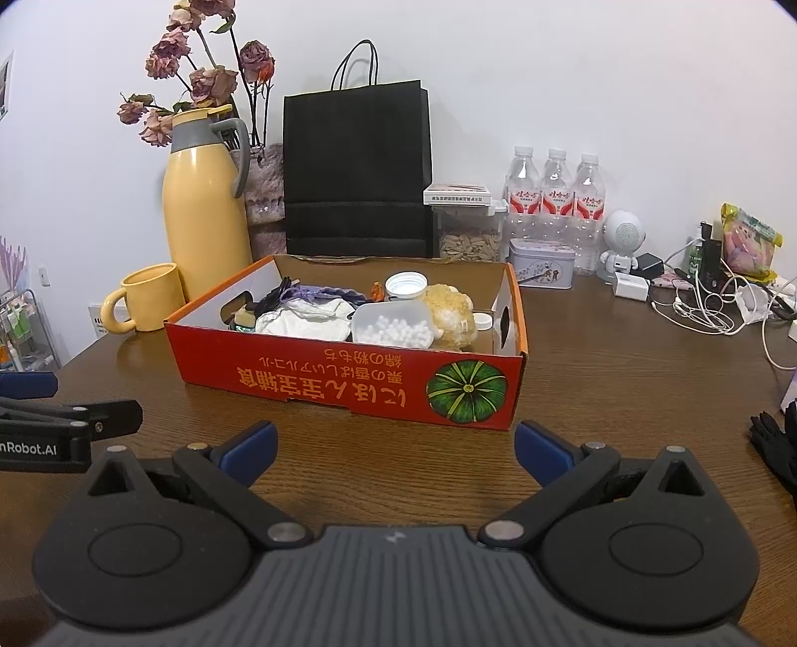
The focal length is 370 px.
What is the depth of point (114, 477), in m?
0.066
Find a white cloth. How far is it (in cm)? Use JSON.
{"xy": [304, 318], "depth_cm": 35.1}
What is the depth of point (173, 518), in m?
0.052
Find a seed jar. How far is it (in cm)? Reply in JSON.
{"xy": [468, 233], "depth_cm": 57.5}
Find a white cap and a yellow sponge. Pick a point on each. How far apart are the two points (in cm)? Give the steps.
White cap: pixel (406, 284), depth ≈ 36.9 cm
Yellow sponge: pixel (451, 310), depth ≈ 34.0 cm
Offset across the image ≈ 4.9 cm
Depth offset = 36.9 - 34.0 = 2.9 cm
Straight-line distance = √(offset across the image² + depth offset²) = √(4.9² + 2.9²) = 5.7 cm
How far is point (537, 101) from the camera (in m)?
0.547
